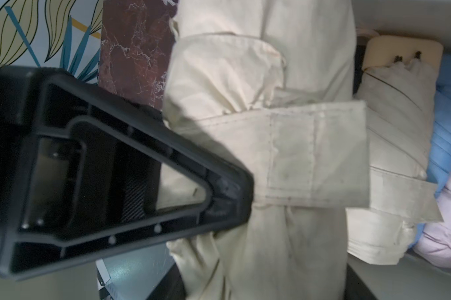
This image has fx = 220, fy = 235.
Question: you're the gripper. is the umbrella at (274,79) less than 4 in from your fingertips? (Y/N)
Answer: Y.

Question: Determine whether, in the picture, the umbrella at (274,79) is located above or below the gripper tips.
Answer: Above.

